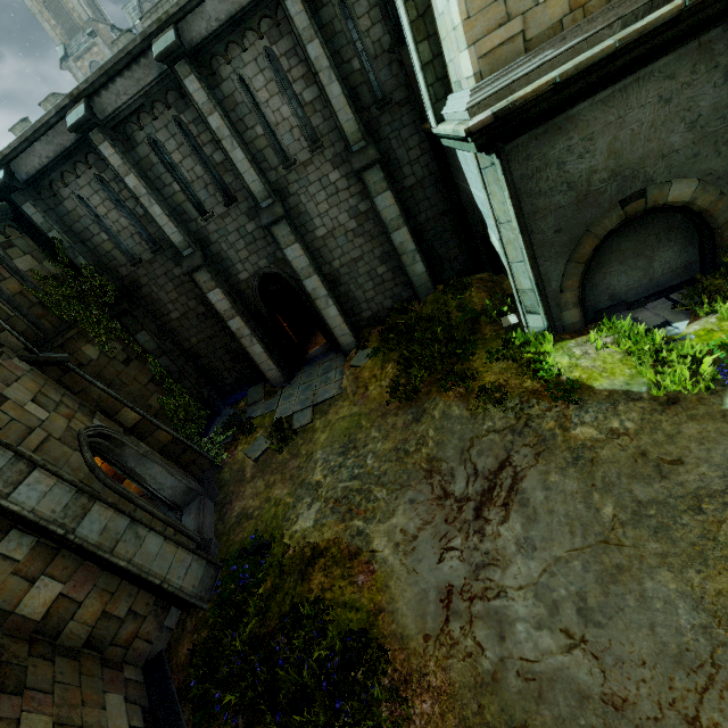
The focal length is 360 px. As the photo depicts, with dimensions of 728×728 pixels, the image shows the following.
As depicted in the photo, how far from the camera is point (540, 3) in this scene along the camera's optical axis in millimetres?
5797

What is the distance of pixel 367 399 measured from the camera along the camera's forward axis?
10742 millimetres

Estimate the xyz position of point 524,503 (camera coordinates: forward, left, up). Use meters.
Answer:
(6.26, -2.77, -2.40)

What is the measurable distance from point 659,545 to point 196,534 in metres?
9.66

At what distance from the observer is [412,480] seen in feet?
25.5

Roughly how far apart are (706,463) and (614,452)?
1117 millimetres

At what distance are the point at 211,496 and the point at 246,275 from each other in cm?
740

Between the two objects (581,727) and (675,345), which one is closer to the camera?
(581,727)

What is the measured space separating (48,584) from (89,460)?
7.77ft

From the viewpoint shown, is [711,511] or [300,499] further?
[300,499]

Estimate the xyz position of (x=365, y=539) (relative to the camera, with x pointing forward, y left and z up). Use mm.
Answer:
(7230, -34, -3491)

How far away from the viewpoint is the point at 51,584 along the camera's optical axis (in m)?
6.50

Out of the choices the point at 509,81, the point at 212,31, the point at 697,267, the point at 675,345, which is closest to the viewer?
the point at 509,81

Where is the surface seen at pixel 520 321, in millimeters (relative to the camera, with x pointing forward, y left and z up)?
(9445, -4059, 1107)

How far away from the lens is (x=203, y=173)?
36.8 ft

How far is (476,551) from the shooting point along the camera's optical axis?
605 cm

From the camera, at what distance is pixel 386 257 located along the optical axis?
12.4m

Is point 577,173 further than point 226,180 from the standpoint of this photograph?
No

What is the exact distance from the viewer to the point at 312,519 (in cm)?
831

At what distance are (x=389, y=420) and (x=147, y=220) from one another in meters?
10.2

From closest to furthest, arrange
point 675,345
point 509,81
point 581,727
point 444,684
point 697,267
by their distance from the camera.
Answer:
point 581,727 → point 444,684 → point 509,81 → point 675,345 → point 697,267

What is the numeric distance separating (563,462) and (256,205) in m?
10.7

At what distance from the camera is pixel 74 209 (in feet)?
38.6
